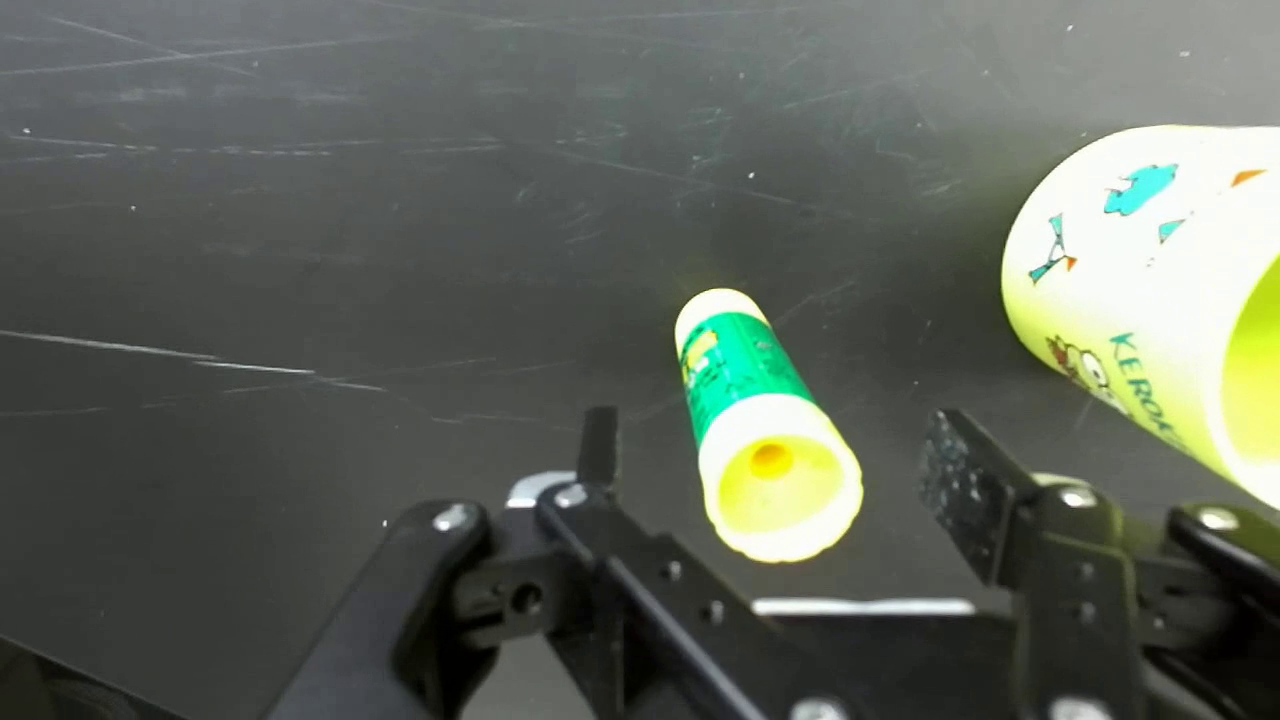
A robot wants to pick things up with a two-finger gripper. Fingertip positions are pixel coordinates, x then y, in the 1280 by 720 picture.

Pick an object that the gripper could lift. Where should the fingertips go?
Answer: [[654, 467], [866, 389]]

